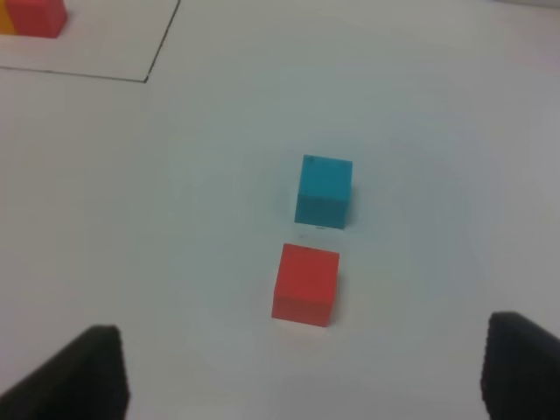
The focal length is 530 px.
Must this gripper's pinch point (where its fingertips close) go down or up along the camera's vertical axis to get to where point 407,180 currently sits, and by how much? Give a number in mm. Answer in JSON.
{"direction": "up", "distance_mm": 57}

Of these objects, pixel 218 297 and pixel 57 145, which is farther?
pixel 57 145

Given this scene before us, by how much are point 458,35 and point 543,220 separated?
26.2 cm

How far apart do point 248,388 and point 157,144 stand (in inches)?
9.39

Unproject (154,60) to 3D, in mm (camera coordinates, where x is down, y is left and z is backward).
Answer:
(-156, 133, -559)

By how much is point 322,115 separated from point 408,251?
16.7 centimetres

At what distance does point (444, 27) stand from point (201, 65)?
0.29 metres

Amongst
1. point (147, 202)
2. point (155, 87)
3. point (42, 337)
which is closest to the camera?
point (42, 337)

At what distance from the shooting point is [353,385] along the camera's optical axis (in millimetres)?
363

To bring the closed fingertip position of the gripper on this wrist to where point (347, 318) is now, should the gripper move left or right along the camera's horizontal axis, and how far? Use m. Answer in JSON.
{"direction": "right", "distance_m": 0.046}

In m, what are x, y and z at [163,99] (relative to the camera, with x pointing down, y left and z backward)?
(-0.109, 0.116, -0.524)

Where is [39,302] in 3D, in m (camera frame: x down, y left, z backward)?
(0.066, 0.174, -0.386)

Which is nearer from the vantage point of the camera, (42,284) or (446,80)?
(42,284)

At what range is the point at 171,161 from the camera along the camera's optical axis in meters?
0.47

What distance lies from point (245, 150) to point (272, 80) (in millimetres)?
104

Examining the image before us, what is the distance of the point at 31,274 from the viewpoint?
39.9 centimetres

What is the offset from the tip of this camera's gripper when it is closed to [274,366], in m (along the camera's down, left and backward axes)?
(0.077, 0.008, -0.247)

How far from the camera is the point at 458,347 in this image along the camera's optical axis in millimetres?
383

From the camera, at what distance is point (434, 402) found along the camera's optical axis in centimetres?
35.9

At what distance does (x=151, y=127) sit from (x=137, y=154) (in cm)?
3.6

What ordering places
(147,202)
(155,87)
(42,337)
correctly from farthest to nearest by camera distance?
(155,87) > (147,202) > (42,337)

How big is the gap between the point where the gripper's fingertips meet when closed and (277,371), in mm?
258

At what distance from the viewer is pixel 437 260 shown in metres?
0.43

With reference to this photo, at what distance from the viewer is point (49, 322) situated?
37.7 cm

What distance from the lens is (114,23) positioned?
59.4 centimetres

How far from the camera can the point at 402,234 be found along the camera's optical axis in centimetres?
43.9
